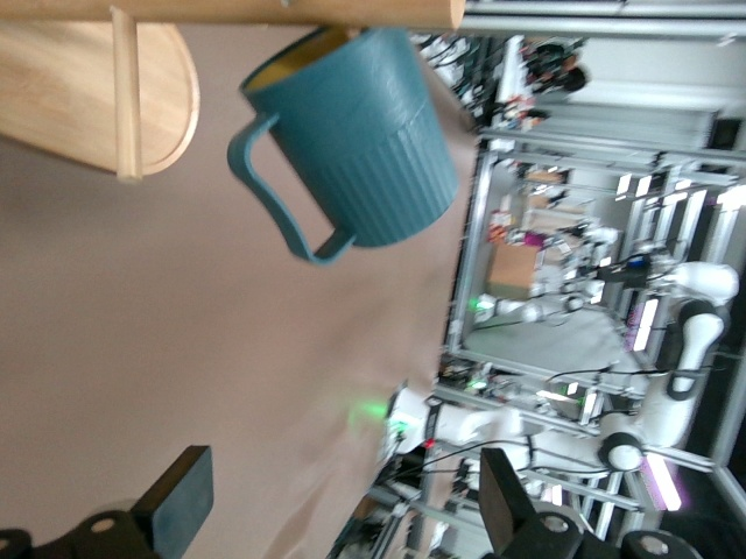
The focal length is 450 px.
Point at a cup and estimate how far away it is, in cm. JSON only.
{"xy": [343, 104], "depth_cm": 18.9}
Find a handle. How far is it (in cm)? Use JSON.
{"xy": [338, 243], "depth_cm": 23.2}
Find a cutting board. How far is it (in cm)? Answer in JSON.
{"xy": [55, 63], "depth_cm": 30.1}
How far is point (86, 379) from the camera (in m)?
0.379
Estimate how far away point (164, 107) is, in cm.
38.8
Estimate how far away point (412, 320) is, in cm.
149.5
